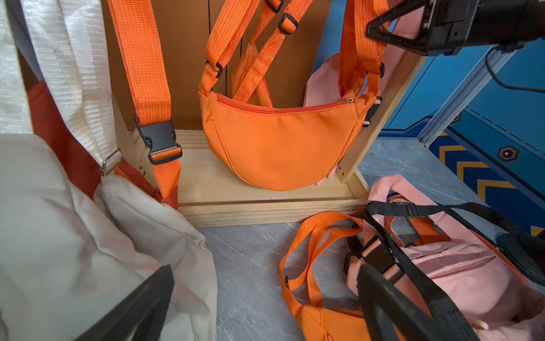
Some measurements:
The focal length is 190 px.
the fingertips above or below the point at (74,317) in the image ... Above.
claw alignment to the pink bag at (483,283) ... Right 33 centimeters; down 19 centimeters.
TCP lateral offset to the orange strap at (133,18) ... Left 14 centimeters.
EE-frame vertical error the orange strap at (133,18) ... Up 13 centimeters.
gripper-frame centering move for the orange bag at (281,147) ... Right 3 centimeters; down 4 centimeters.
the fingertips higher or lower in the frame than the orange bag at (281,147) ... Lower.
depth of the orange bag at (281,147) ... 36 centimeters.
